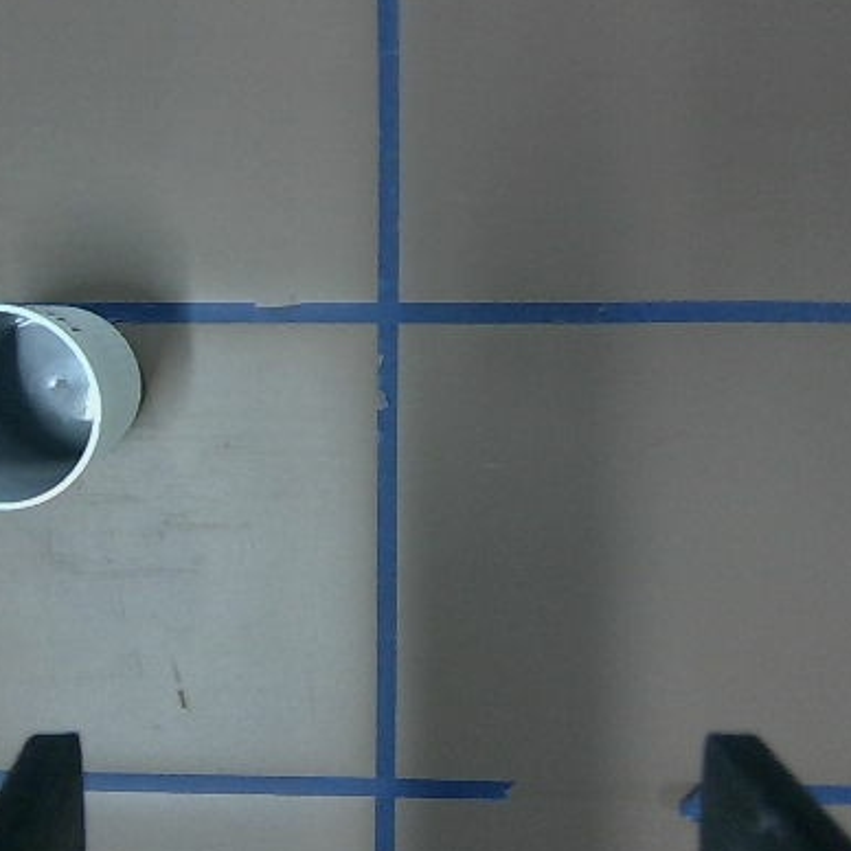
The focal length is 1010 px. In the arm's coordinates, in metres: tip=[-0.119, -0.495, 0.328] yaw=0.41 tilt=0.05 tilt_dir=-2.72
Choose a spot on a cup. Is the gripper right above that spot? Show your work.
Cup: pixel (5, 395)
Spot straight below the gripper: (364, 438)
Offset right in the image ≈ -0.176 m
Offset up in the image ≈ 0.022 m
Image right, in the arm's axes = (cos(yaw), sin(yaw)) = (cos(0.41), sin(0.41)) = (0.917, 0.399)
Image up, in the arm's axes = (-sin(yaw), cos(yaw)) = (-0.399, 0.917)
Move = offset right · image right + offset up · image up = -0.176 · (0.917, 0.399) + 0.022 · (-0.399, 0.917) = (-0.170, -0.050) m
Target = tip + move = (-0.119, -0.495) + (-0.170, -0.050) = (-0.289, -0.545) m
Length of the move = √((-0.170)² + (-0.050)²) = 0.177 m
Lined up (within 0.02 m)? 0.177 ≥ 0.02, so no
